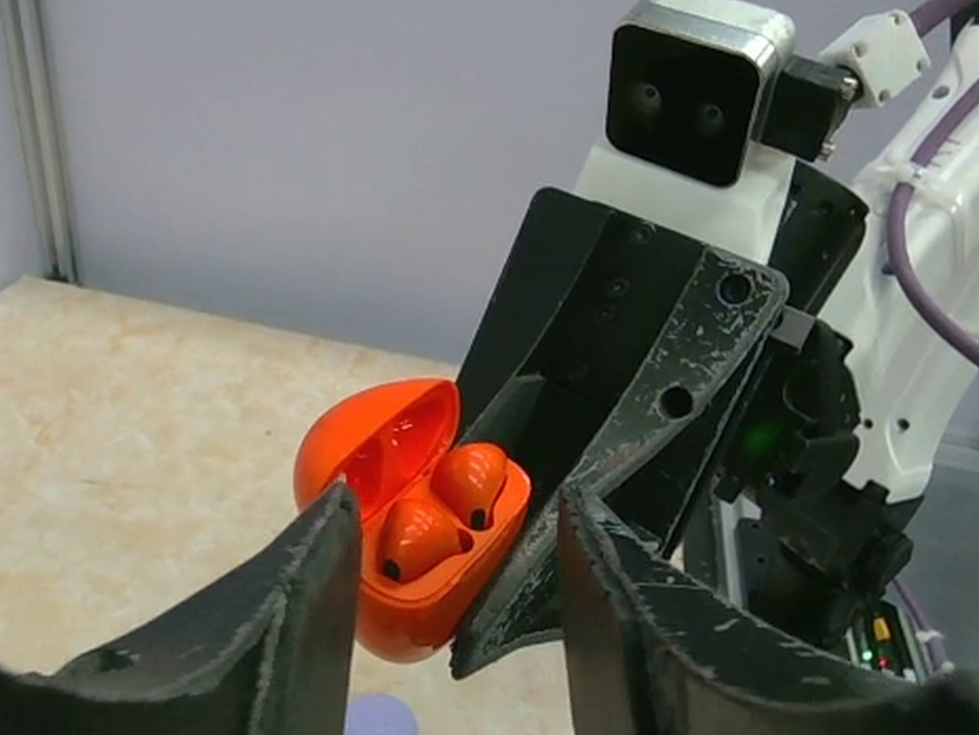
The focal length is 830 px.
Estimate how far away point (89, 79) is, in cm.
81.5
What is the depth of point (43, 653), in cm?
50.6
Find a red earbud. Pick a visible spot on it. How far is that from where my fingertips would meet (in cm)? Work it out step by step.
Where the fingertips would meet: pixel (459, 506), depth ~ 14.9 cm
Red earbud: pixel (469, 474), depth ~ 16.1 cm
Forward = object depth - fingertip depth = 16.1 - 14.9 = 1.2 cm
Right of the fingertips ~ 0.2 cm
Down from the fingertips ~ -0.5 cm
Total distance = sqrt(forward**2 + right**2 + down**2) = sqrt(1.2**2 + 0.2**2 + (-0.5)**2) = 1.3 cm
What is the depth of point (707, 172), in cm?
22.2
